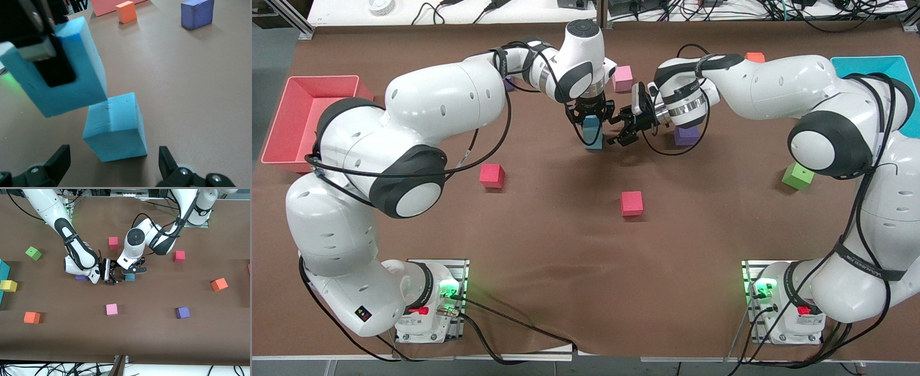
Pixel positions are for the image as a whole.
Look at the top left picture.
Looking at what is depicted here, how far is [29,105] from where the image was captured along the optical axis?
1.197 feet

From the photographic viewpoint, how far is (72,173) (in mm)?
206

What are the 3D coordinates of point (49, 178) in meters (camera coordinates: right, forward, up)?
(-0.052, 0.102, -0.057)

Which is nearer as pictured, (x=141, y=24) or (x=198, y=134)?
(x=198, y=134)

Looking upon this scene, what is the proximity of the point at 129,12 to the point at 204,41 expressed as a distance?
14.14 inches

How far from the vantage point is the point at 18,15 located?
0.267 ft

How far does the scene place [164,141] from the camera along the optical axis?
203mm

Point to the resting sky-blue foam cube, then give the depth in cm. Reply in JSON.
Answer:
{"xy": [115, 126], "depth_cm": 16.9}

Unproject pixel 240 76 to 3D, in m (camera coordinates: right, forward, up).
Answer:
(0.192, 0.250, 0.029)

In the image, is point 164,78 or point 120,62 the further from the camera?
point 120,62

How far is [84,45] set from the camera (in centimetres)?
11.1

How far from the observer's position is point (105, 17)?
783 millimetres

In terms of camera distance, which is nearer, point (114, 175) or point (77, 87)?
point (77, 87)

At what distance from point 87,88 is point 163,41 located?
0.342m

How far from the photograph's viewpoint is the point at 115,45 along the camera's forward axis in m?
0.487

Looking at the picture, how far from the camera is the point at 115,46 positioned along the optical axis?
0.477 metres

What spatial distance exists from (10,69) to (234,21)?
0.495 m

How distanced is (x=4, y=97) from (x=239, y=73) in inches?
22.71
